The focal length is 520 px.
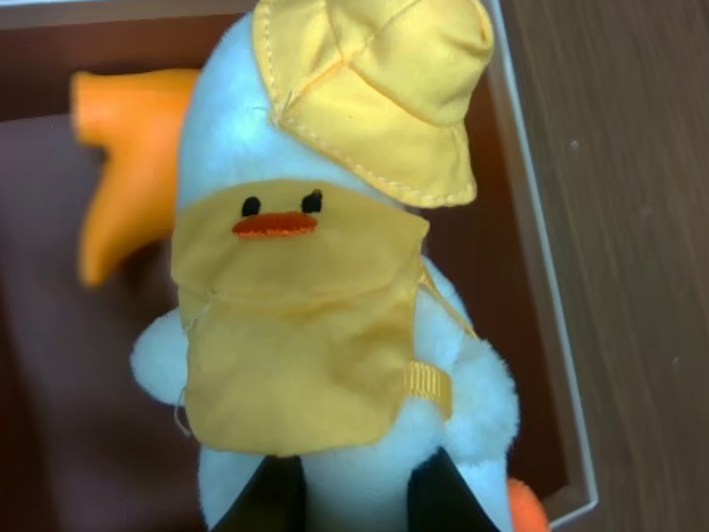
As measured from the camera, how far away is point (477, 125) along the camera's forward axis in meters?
0.204

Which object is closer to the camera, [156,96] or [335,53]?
[335,53]

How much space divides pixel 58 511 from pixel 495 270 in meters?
0.204

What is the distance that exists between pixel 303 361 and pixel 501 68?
0.518 feet

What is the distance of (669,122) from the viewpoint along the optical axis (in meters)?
0.324

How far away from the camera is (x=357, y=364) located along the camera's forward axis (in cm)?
7.3

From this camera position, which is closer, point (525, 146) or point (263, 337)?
point (263, 337)

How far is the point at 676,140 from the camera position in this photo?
325mm

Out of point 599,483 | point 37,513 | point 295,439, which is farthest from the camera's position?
point 599,483

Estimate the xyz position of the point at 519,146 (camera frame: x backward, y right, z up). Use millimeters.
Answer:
(-191, 61, 44)

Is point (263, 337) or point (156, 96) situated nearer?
point (263, 337)

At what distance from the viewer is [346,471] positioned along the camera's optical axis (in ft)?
0.231

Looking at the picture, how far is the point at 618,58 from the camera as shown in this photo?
1.025ft

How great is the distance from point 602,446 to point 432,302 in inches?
10.54

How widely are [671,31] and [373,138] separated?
0.336 m

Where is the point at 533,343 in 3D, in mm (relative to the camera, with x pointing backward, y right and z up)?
(-197, 68, -29)

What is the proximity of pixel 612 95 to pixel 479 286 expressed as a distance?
174 millimetres

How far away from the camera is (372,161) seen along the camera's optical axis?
3.50 inches

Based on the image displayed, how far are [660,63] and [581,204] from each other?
11.2 cm

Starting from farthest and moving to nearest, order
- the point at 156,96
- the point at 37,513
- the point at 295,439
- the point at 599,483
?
the point at 599,483 > the point at 37,513 > the point at 156,96 > the point at 295,439

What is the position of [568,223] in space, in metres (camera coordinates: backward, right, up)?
(-0.297, 0.123, 0.024)

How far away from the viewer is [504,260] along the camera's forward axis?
0.672 feet

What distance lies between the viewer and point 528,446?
0.208m
